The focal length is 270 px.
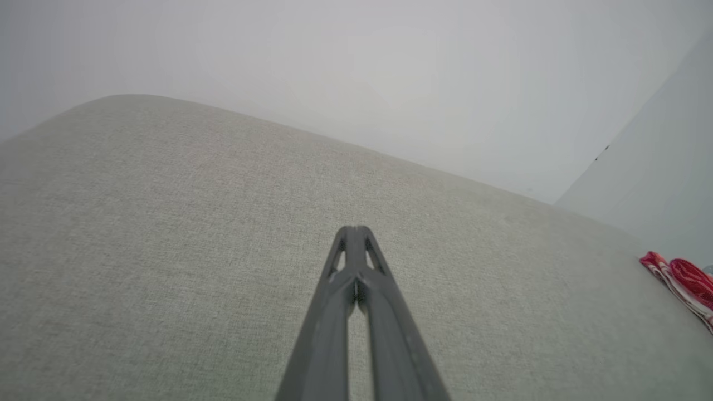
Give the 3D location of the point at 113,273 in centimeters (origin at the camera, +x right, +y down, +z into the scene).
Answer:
(-15.8, 5.5, 17.6)

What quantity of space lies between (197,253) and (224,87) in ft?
1.461

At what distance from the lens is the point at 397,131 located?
2.016 feet

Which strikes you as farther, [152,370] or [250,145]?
[250,145]

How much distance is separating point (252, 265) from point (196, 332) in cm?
5.5

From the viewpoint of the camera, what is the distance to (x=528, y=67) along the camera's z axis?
0.542 meters

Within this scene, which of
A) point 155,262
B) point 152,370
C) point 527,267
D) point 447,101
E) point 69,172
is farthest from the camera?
point 447,101

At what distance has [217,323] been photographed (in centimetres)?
17.0

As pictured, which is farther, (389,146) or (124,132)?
(389,146)

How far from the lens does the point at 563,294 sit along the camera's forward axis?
0.933 feet

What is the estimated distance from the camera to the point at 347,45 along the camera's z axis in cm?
50.6

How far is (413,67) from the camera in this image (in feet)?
1.755

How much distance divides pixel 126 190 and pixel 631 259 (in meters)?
0.691

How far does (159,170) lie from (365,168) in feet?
0.770

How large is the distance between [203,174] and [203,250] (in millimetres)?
101

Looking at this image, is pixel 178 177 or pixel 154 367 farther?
pixel 178 177

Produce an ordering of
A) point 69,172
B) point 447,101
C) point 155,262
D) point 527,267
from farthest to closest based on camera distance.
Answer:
point 447,101 → point 527,267 → point 69,172 → point 155,262

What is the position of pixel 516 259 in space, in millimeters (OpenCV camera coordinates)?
(184, 79, 303)

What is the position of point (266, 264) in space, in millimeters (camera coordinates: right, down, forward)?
(-66, 57, 209)

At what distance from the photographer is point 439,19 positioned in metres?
0.481

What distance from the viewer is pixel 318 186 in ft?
1.012

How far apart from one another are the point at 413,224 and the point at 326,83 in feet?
1.222

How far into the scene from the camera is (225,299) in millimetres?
182
